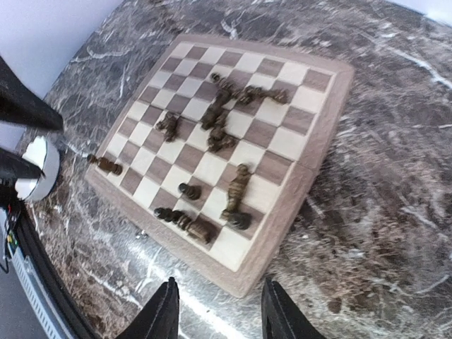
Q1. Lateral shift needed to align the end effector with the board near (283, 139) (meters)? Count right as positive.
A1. 0.065

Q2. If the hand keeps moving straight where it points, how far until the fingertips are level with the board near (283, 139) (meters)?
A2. 0.170

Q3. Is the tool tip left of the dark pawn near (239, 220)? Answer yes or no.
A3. yes

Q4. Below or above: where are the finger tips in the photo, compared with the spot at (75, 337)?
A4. above

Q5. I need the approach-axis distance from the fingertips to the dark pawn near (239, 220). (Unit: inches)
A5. 4.5

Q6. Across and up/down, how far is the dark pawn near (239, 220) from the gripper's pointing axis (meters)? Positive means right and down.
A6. 0.017, 0.048

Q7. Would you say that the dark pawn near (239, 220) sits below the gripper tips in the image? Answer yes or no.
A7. no

